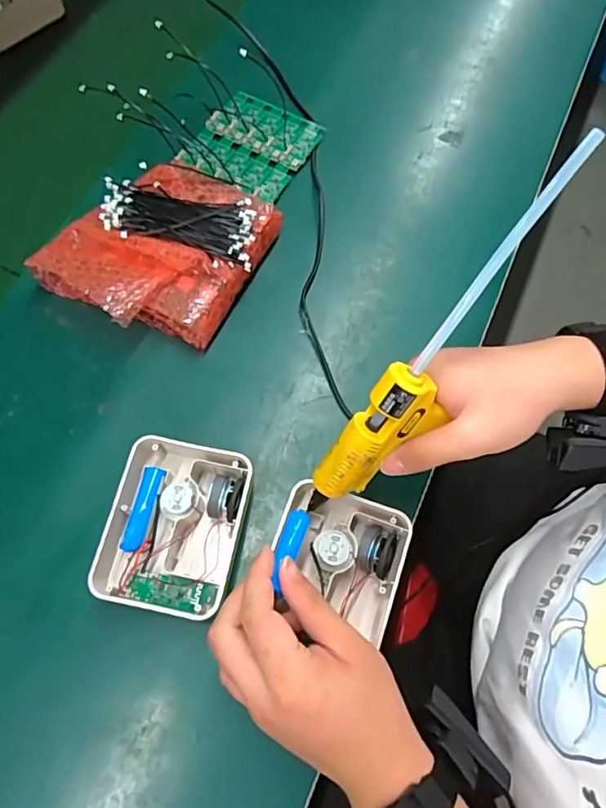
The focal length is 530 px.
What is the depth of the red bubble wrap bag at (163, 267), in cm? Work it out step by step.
Opposite edges: (32, 254), (214, 339)
Actual size ~ 19.5 cm
Size in the image = sqrt((214 - 32)**2 + (339 - 254)**2) = 201 px
Distance = focal length * actual size / size in the image = 530 * 19.5 / 201 = 51.4 cm
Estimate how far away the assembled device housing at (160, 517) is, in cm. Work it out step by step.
Opposite edges: (192, 444), (150, 610)
Actual size ~ 13.9 cm
Size in the image = sqrt((192 - 150)**2 + (610 - 444)**2) = 171 px
Distance = focal length * actual size / size in the image = 530 * 13.9 / 171 = 43.1 cm
